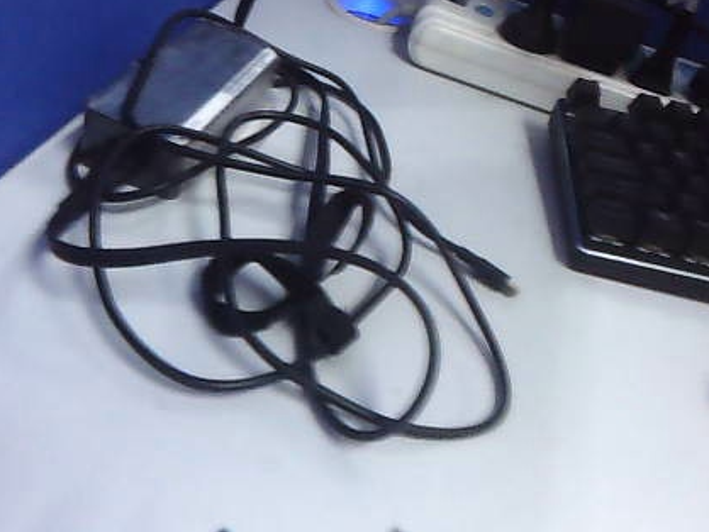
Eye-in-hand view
<question>Does the point at (19,329) fall at a range of less than 66 centimetres from the camera?</question>
<answer>yes</answer>
<question>Please report the distance between the lens and the point at (17,399). Roughly is fine. Answer in a sentence.</question>
<answer>I'd estimate 25 centimetres.</answer>
<question>Need depth of the point at (560,524) from the camera. Roughly is fine. Answer in a sentence.</question>
<answer>The camera is 26 centimetres from the point at (560,524).</answer>
<question>So how far away from us is the point at (190,446) in this picture? Roughly is fine. Answer in a sentence.</question>
<answer>It's about 25 centimetres away.</answer>
<question>How much is the distance from the point at (530,63) to the point at (190,446)? Roughly is fine. Tell me briefly.</question>
<answer>Estimated: 34 centimetres.</answer>
<question>Between the point at (530,63) and the point at (343,241), what's closest to the camera? Tell me briefly.</question>
<answer>Going with the point at (343,241).</answer>
